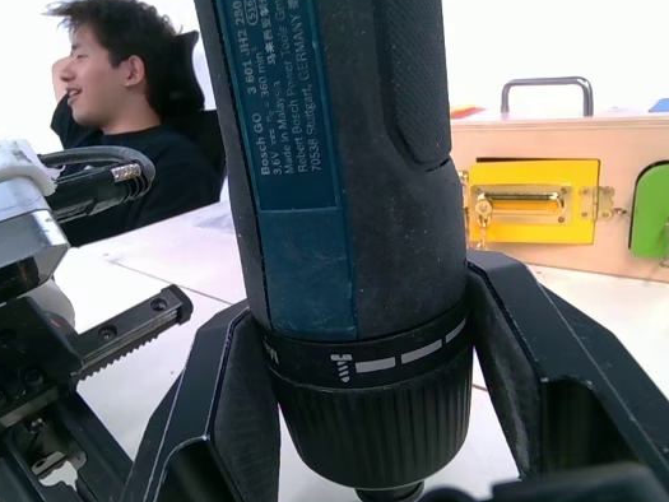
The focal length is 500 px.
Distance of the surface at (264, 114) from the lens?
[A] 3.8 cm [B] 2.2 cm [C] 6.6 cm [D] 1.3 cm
C

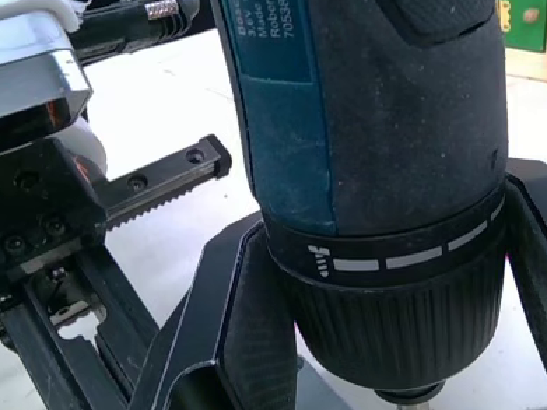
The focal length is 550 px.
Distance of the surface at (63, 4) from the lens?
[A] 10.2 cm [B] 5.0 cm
A

